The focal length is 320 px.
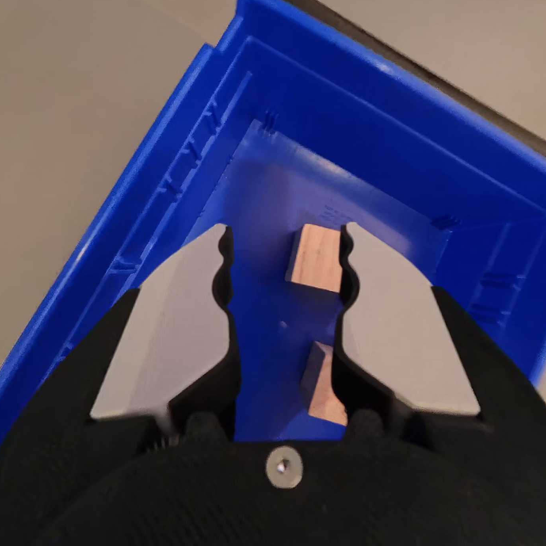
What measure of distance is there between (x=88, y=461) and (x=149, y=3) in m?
0.30

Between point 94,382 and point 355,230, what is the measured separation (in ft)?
0.30

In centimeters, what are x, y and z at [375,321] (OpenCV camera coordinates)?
(2.7, 1.2, 8.2)

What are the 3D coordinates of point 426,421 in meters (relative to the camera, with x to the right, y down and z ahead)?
(0.029, 0.028, 0.062)

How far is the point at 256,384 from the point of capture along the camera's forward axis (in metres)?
0.24

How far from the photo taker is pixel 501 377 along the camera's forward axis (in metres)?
0.07

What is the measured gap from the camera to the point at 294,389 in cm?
24.5

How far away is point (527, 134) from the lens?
0.833ft

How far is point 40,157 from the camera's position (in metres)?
0.23

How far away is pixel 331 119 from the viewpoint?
192 mm

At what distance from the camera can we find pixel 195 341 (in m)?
0.08

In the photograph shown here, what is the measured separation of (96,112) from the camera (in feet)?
0.76

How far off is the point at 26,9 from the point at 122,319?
0.28m

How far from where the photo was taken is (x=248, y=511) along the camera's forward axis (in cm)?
4.9

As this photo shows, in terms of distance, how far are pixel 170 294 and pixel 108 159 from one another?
188 millimetres

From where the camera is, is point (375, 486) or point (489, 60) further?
point (489, 60)

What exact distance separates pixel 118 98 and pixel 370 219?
21.0 cm

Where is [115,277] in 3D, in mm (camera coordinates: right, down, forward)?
(-81, 1, 171)

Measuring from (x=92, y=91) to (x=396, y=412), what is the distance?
0.28 meters

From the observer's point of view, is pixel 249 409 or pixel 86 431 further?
pixel 249 409
